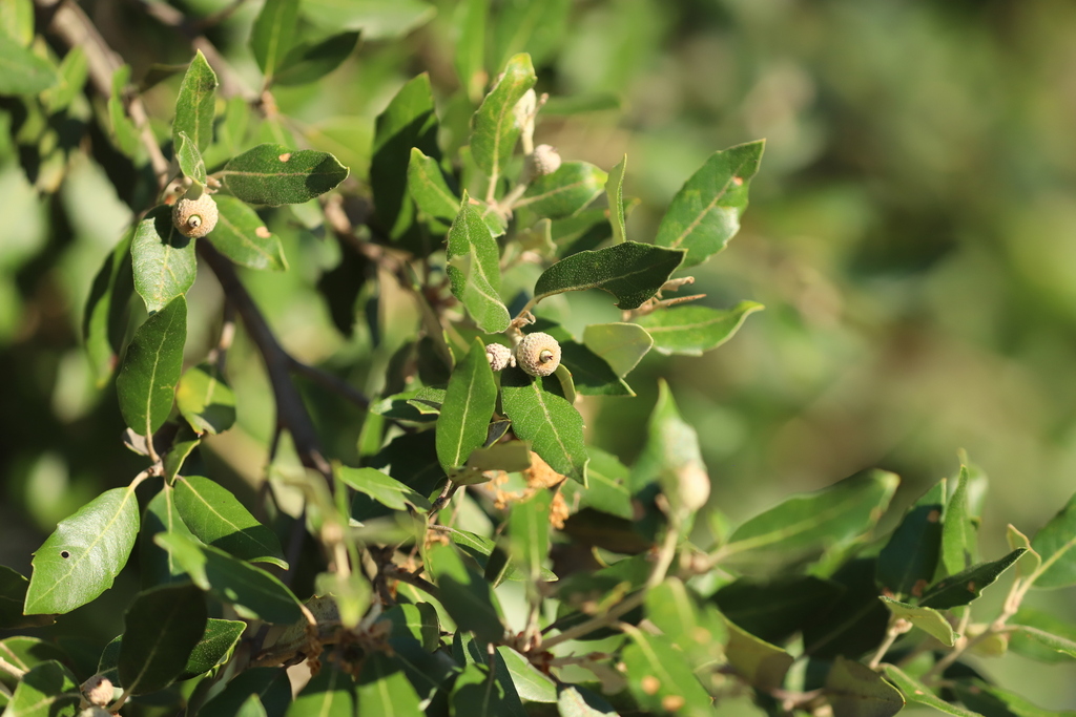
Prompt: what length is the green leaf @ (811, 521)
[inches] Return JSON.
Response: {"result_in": 2.1}

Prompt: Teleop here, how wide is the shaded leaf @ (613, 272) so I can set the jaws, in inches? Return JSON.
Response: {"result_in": 0.6}

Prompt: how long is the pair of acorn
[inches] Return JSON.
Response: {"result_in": 0.8}

